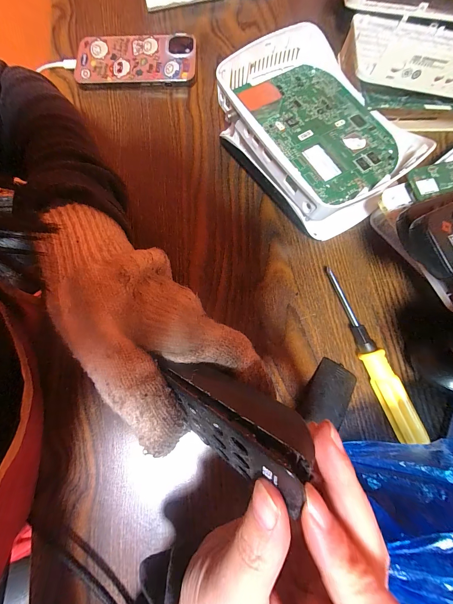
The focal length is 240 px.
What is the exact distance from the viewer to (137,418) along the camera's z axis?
0.10 metres

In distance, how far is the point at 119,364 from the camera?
105 mm

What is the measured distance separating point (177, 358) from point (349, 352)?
17.8cm

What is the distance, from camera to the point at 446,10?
0.813ft

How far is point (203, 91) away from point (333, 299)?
0.28 metres

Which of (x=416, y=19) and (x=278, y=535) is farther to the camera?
(x=416, y=19)

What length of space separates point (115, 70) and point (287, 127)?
0.23 metres

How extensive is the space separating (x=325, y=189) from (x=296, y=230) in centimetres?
4.5

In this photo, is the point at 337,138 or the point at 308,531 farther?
the point at 337,138

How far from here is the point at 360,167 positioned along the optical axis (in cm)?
22.5

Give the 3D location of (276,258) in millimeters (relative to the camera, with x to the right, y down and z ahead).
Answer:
(48, -45, 245)

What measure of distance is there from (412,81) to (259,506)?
0.34m

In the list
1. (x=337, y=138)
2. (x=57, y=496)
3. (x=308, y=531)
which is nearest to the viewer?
(x=308, y=531)

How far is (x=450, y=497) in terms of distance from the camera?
0.526 feet

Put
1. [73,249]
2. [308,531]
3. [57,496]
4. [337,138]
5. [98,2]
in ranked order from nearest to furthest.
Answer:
[308,531], [73,249], [57,496], [337,138], [98,2]

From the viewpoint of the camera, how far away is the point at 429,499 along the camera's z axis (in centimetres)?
16.6

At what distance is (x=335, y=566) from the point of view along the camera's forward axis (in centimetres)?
8.2

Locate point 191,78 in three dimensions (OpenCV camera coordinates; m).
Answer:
(-0.044, -0.270, 0.273)

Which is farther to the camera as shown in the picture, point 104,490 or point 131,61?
point 131,61

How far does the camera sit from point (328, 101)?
236mm

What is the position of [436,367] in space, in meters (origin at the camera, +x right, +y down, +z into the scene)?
(0.169, 0.053, 0.214)

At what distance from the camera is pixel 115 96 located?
0.27 m

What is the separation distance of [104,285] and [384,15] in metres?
0.39
